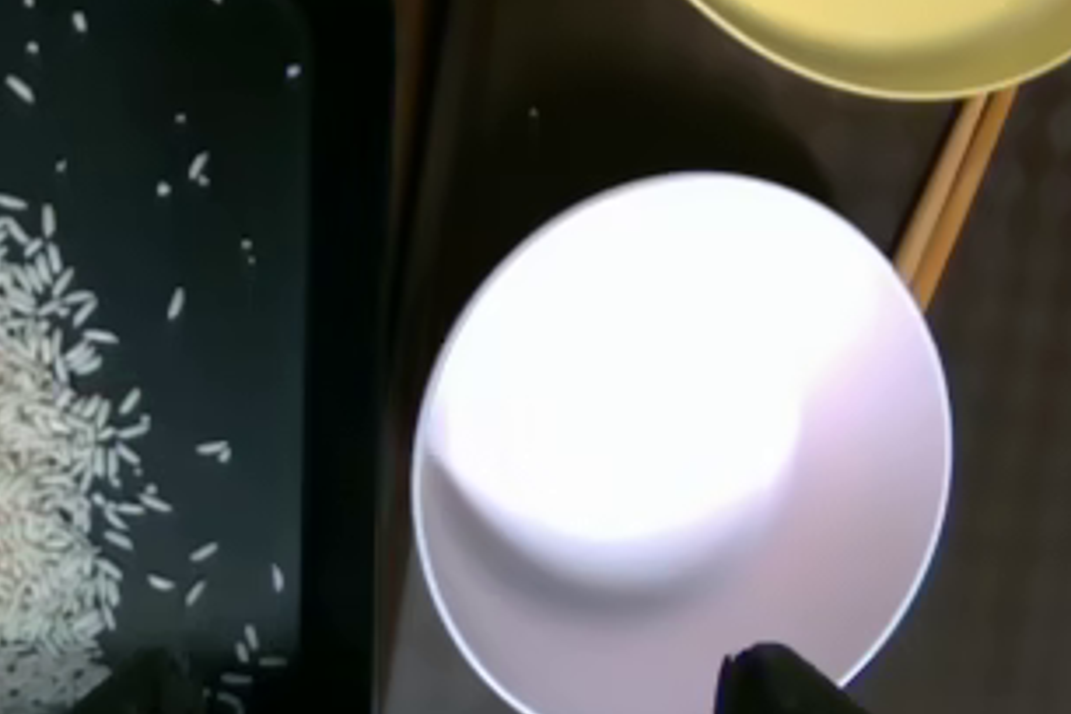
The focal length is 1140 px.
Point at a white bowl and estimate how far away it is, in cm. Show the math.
Position in the image: (680, 442)
Opposite edges: (429, 582), (929, 338)
Apparent span = √((929 - 429)² + (582 - 338)²) = 556 px
Real span ≈ 12.6 cm
Distance from the camera = focal length · real span / apparent span = 1140 · 12.6 / 556 = 25.8 cm
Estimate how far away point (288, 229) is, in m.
0.251
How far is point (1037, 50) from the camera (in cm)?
28.2
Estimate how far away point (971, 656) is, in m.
0.309
